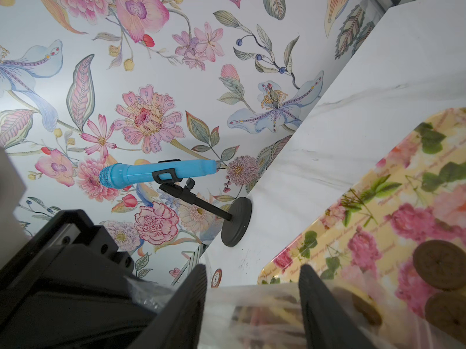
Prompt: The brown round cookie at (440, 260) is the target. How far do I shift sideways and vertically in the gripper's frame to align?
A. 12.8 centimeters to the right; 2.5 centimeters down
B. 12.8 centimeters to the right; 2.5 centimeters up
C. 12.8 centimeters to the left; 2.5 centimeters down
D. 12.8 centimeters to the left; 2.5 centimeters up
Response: A.

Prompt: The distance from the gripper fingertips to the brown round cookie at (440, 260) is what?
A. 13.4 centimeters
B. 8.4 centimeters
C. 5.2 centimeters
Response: A.

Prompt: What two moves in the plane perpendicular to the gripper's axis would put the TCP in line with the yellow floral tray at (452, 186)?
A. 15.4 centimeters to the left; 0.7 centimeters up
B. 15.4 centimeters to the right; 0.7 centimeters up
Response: B.

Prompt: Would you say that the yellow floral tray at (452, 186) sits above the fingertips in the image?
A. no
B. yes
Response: B.

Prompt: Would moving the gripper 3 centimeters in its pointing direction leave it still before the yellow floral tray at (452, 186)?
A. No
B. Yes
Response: B.

